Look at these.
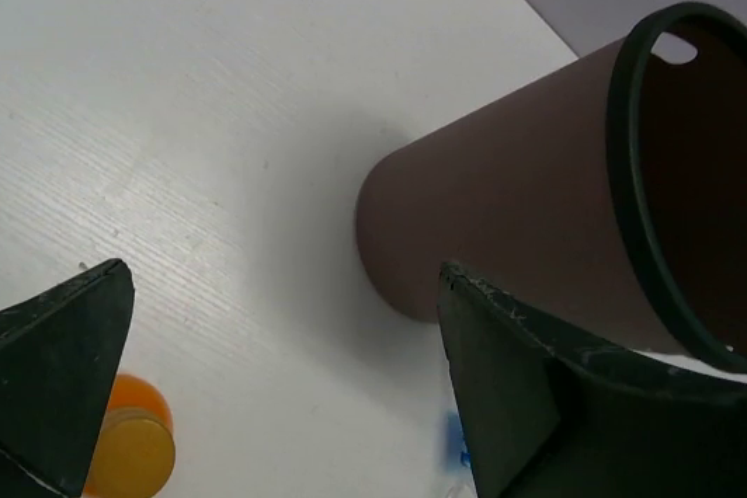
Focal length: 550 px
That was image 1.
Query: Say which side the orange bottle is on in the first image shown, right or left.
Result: Left
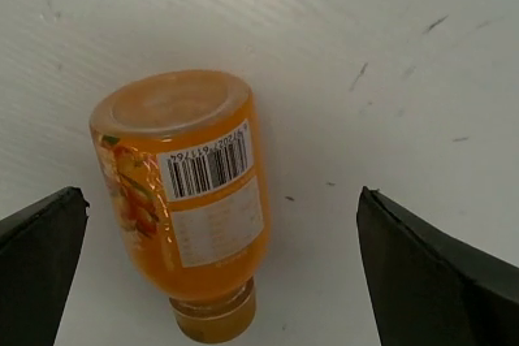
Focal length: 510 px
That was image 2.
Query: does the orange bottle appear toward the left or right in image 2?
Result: Left
